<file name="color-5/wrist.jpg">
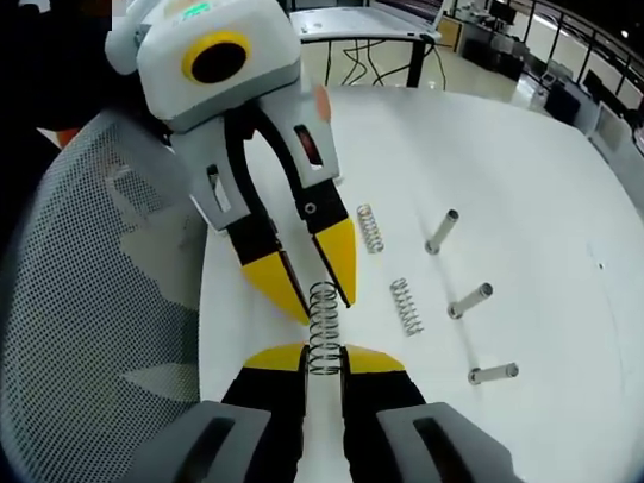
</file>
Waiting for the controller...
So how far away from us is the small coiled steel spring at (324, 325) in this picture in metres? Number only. 0.131
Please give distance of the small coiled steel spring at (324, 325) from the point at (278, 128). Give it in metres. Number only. 0.107
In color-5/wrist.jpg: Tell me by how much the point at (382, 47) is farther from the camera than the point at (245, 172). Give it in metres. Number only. 2.828
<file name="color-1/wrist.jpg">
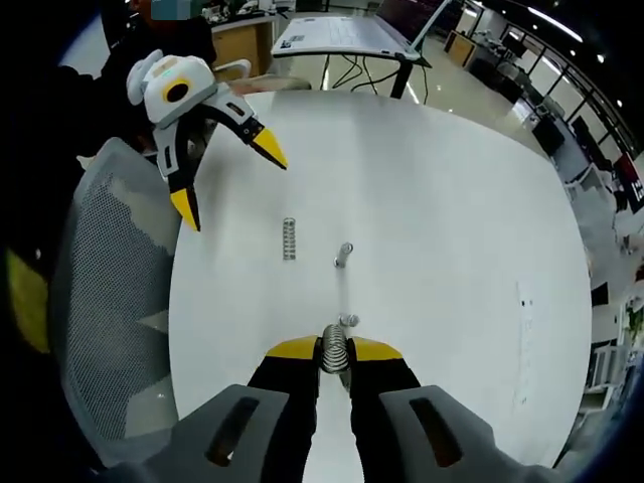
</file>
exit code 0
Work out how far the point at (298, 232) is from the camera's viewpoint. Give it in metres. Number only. 0.273
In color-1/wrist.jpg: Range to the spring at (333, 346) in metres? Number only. 0.111
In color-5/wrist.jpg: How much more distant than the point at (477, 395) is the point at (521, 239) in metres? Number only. 0.087
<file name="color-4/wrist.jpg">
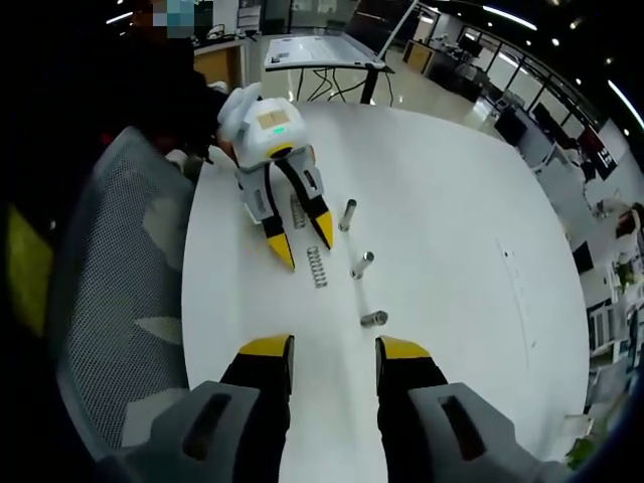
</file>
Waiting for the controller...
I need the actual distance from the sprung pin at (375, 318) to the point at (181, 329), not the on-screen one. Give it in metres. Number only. 0.261
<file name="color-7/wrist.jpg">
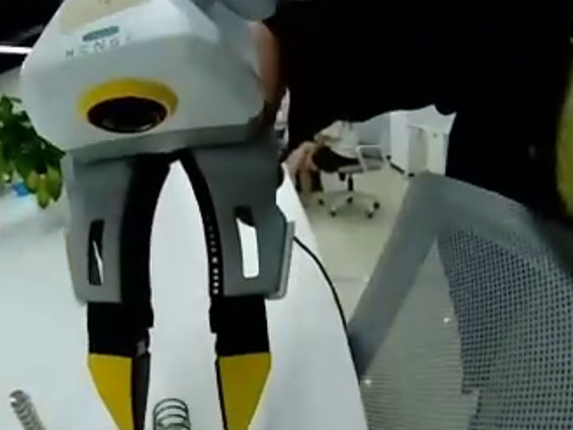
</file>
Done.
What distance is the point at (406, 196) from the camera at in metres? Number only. 0.335
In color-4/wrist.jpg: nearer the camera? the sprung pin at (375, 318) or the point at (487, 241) sprung pin at (375, 318)
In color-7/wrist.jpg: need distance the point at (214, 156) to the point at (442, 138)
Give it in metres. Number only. 3.662
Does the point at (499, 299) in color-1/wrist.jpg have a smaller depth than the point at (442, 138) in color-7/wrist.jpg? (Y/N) Y
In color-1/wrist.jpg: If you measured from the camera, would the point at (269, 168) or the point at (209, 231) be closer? point at (209, 231)
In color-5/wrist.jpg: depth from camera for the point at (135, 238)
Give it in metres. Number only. 0.185
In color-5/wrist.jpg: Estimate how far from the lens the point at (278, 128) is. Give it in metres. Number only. 0.120
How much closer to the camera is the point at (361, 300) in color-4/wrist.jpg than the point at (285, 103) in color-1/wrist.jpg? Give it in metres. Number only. 0.104
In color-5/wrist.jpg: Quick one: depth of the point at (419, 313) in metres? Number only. 0.211
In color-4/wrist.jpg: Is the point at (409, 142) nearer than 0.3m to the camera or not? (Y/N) N
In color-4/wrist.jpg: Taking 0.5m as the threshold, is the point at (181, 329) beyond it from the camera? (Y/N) N
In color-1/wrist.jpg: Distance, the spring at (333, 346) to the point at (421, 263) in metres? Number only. 0.206
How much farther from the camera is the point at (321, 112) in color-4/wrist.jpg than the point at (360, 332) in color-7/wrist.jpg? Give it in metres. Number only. 0.103
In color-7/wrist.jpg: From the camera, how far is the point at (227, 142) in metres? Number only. 0.140
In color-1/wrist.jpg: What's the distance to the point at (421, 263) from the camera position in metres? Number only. 0.273
